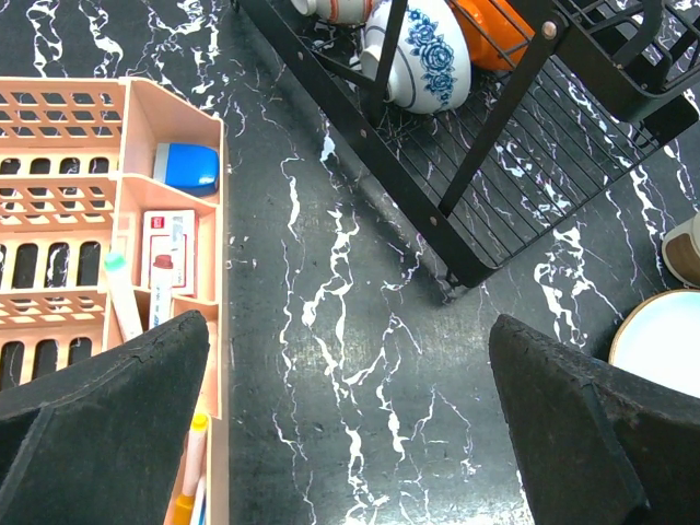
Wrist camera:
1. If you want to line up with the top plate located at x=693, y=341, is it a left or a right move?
With respect to the fingers, the top plate located at x=693, y=341 is located on the right.
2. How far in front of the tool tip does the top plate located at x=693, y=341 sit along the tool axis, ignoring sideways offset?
The remaining forward travel before the fingers are even with the top plate located at x=693, y=341 is 5.3 inches.
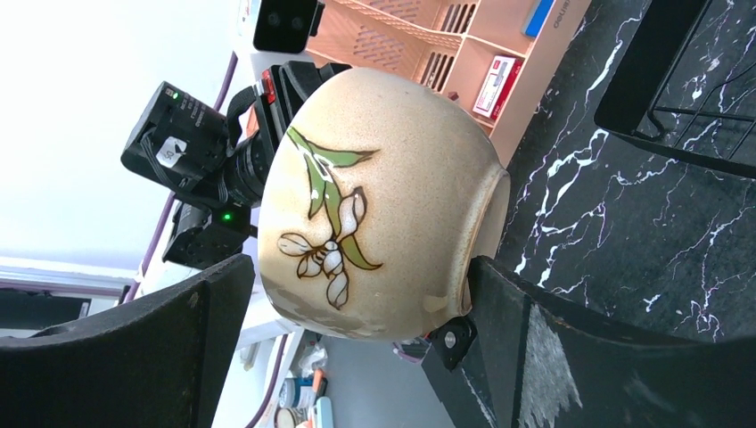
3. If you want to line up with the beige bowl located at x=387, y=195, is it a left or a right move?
With respect to the fingers, the beige bowl located at x=387, y=195 is located on the right.
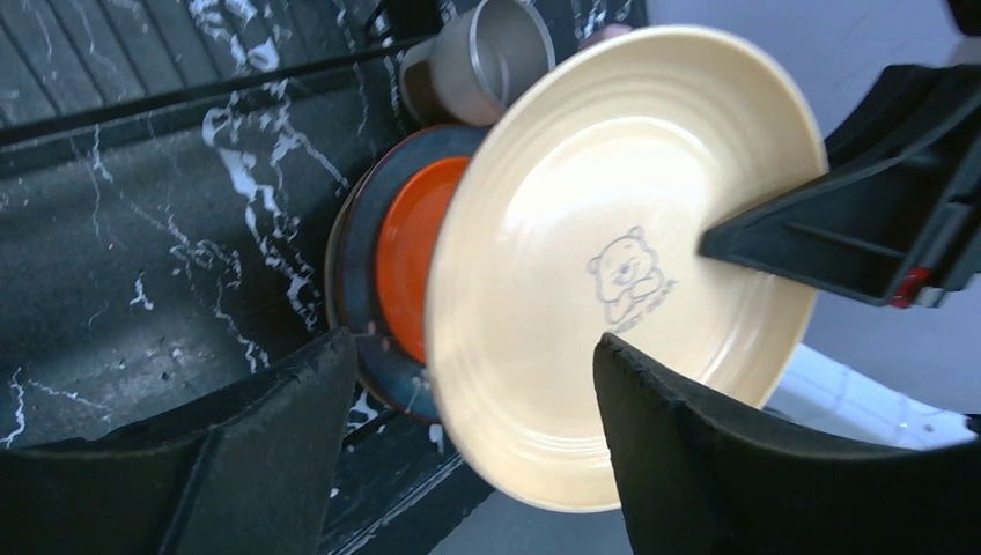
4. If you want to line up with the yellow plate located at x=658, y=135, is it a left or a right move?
With respect to the fingers, the yellow plate located at x=658, y=135 is located on the right.
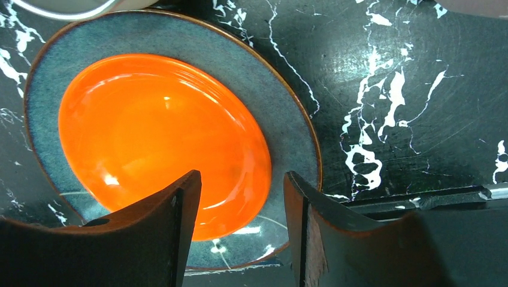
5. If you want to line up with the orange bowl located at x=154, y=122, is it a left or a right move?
With respect to the fingers, the orange bowl located at x=154, y=122 is located on the left.
